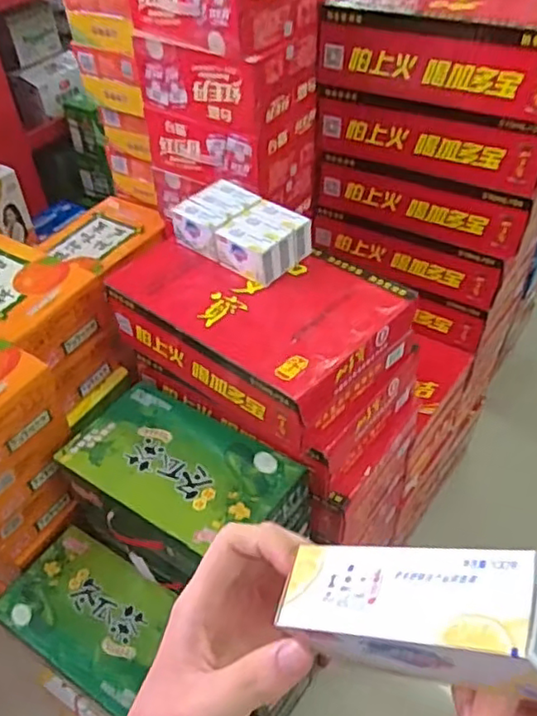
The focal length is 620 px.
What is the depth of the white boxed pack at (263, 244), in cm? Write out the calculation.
Endpoints: (229, 268), (301, 215)
True span ≈ 13.9 cm
Span in the image = sqrt((301 - 229)^2 + (268 - 215)^2) = 89 px
Depth = focal length * true span / span in the image = 620 * 13.9 / 89 = 96.8 cm
